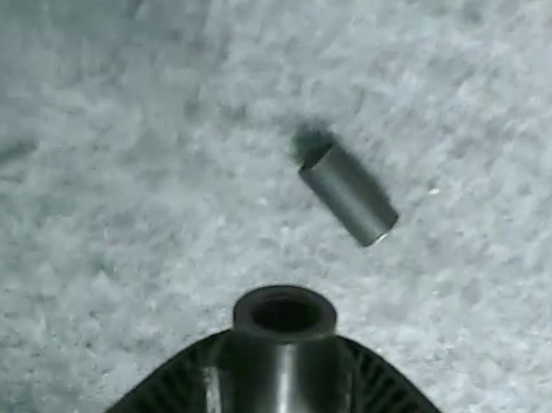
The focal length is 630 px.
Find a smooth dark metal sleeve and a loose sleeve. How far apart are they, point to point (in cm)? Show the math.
Smooth dark metal sleeve: pixel (278, 403), depth ~ 11.1 cm
Loose sleeve: pixel (348, 195), depth ~ 20.6 cm
Offset across the image ~ 4.6 cm
Depth offset = 20.6 - 11.1 = 9.5 cm
Straight-line distance = sqrt(offset across the image**2 + depth offset**2) = sqrt(4.6**2 + 9.5**2) = 10.6 cm
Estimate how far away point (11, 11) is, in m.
0.200
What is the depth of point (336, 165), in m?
0.204
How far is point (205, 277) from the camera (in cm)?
22.7
